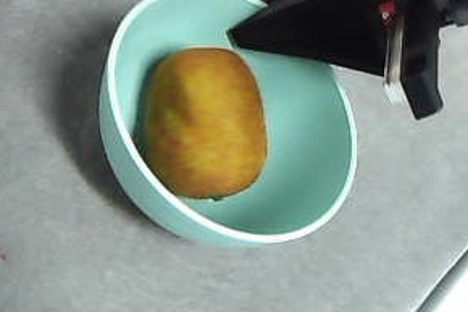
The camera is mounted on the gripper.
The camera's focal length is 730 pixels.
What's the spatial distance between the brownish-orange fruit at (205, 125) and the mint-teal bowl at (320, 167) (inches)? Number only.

2.3

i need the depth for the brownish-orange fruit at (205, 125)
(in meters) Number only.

0.315

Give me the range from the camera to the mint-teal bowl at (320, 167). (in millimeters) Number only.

335

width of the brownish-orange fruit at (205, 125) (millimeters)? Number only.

56

